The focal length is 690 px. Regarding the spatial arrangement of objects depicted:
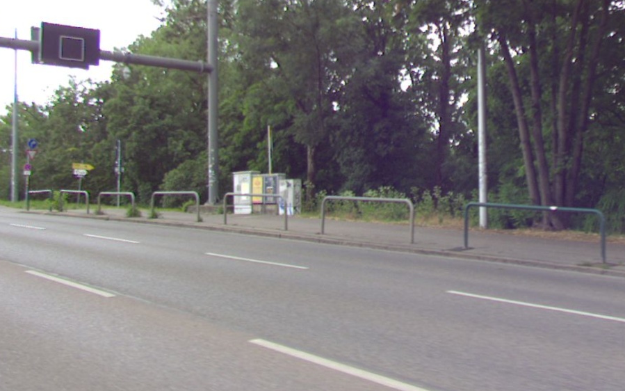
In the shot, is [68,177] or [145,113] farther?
[68,177]

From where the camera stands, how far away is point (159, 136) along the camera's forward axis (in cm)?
4422

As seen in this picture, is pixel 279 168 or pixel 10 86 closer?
pixel 279 168

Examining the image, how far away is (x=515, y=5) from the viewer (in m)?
12.2

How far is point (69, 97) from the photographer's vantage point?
176 ft

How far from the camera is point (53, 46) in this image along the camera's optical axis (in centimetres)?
2329

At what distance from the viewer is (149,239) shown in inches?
707

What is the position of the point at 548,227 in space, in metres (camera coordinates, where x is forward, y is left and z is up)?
(15.32, -5.40, -0.74)

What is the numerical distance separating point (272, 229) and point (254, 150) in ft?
75.8

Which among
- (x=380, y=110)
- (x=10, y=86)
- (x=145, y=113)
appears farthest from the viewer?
(x=10, y=86)

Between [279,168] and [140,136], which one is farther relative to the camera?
[140,136]

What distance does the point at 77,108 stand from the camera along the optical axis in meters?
51.2

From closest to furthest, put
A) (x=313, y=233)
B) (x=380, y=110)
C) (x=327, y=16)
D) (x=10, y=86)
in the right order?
(x=313, y=233)
(x=327, y=16)
(x=380, y=110)
(x=10, y=86)

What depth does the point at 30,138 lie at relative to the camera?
52.3 m

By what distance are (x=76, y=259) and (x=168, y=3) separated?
66.4 feet

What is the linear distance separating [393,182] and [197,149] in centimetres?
1440

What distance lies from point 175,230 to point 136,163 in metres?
26.8

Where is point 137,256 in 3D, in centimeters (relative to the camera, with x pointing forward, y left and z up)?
(1363, 316, -107)

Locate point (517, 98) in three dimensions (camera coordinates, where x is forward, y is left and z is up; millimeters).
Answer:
(16018, -4918, 2251)

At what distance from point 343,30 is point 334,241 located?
32.7ft

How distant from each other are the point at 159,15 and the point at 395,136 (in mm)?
12319

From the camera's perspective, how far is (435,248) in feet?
44.2

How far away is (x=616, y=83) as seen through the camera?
59.4ft
